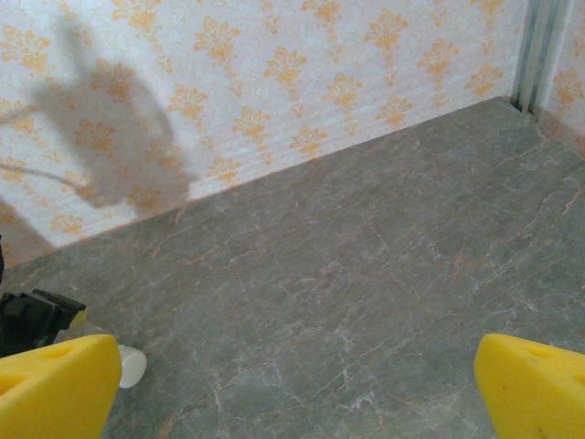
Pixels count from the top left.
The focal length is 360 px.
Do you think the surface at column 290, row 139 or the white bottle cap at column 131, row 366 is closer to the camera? That's the white bottle cap at column 131, row 366.
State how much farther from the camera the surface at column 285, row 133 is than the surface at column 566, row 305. 8.3 in.
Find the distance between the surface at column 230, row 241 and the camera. The camera is 20.4 in from the surface at column 230, row 241.
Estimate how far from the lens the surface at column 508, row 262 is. The depth is 15.1 in.
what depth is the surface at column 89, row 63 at Around 17.2 in.
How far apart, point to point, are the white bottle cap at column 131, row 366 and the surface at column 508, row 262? Best guess: 17.2 in.
